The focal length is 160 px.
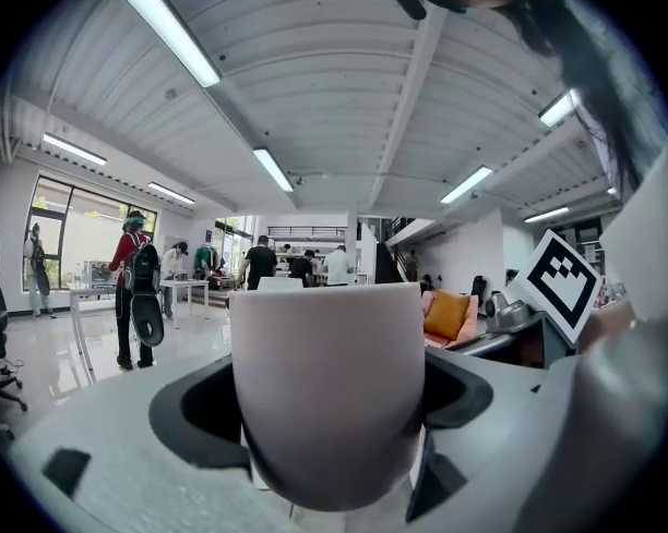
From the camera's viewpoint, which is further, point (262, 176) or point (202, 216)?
point (202, 216)

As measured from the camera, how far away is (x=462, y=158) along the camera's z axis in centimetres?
194.4

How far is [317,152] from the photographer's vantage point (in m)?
2.257

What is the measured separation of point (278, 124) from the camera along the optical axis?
1653 millimetres

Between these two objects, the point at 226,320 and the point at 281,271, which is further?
the point at 281,271

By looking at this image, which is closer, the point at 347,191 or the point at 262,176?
the point at 262,176

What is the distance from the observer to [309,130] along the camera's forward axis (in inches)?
70.67

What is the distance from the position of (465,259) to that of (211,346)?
6.475m

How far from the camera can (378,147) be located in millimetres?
2088

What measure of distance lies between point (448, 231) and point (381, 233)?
2407 millimetres

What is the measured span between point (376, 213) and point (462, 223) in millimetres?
3004

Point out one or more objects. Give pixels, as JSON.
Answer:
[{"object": "ribbed white ceiling", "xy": [341, 89]}]

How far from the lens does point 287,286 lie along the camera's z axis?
485 millimetres

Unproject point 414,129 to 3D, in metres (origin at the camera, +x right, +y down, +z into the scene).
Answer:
(1.022, -1.740, 1.623)

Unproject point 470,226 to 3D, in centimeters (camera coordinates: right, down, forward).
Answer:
(412.5, -122.9, 411.0)

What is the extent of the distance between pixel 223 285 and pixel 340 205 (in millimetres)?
4264

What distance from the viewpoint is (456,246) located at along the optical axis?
477.8 centimetres

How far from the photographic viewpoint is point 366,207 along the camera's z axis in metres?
4.131
